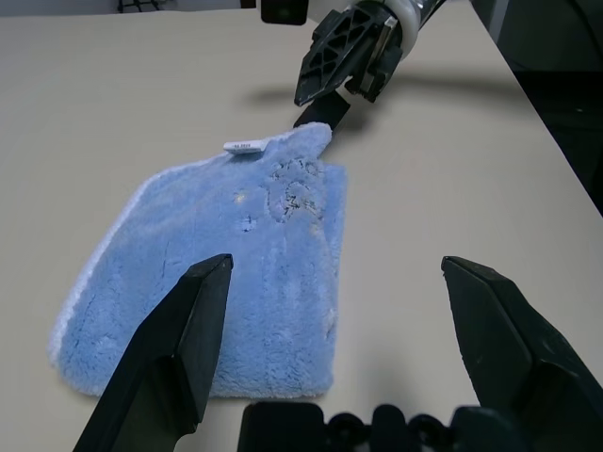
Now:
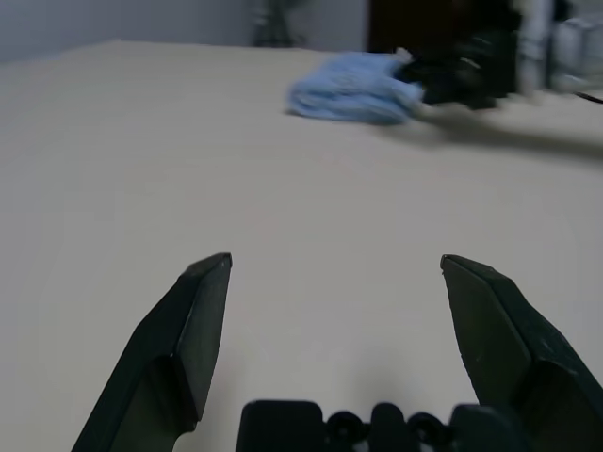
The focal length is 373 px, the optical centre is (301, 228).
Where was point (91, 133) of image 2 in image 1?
out of view
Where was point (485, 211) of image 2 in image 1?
[354, 159]
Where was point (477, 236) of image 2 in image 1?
[348, 187]
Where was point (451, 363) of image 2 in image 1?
[335, 319]
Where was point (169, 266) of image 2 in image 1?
[21, 291]
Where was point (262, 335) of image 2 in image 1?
hidden
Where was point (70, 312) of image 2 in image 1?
out of view
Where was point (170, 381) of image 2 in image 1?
on the gripper
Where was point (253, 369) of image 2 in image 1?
hidden
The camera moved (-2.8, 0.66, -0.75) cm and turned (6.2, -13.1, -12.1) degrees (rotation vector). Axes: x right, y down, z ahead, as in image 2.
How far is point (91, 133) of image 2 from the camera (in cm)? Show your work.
In image 1: out of view, so can't triangulate
Depth by eye ≈ 44.2 cm
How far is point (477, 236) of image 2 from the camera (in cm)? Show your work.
In image 1: (348, 187)
Lens distortion: small
With the camera's turn undone = (348, 187) rotated by (-6.2, 13.1, 12.1) degrees = (442, 247)
Parallax in x = 442 - 477 = -35 px
Pixels from centre = 442 - 301 = 141 px
Depth = (focal length · move right - pixels from centre · move ahead) / parallax = (373 · (-2.8) - 141 · (-0.75)) / (-35) = (-1044.4 - (-105.75)) / (-35) = -938.65 / (-35) = 26.8 cm
